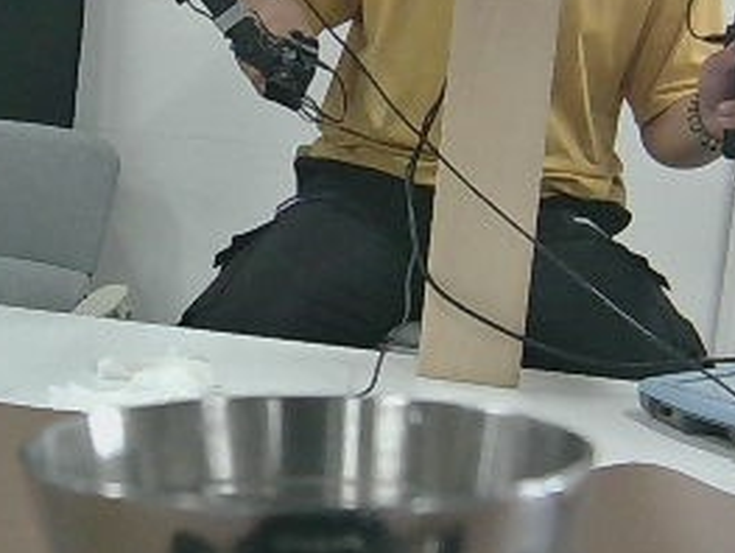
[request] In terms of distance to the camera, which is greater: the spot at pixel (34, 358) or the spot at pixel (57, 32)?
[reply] spot at pixel (57, 32)
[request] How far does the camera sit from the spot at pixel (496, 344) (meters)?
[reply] 1.25
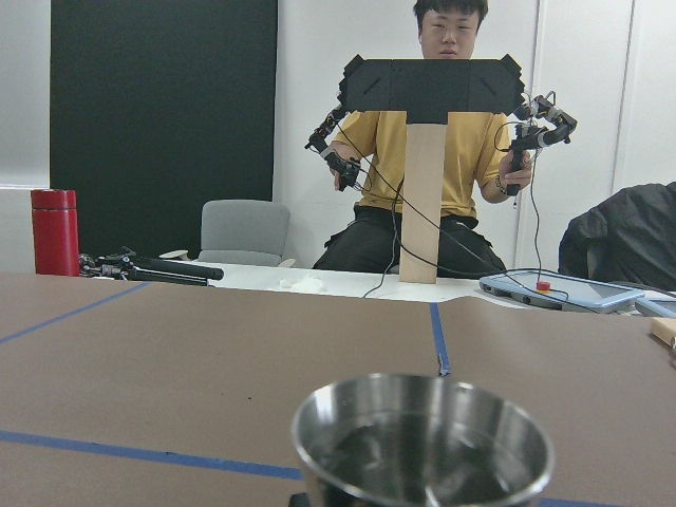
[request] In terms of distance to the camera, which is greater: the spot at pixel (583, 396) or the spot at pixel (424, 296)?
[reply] spot at pixel (424, 296)
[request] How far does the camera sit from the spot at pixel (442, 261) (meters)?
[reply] 1.46
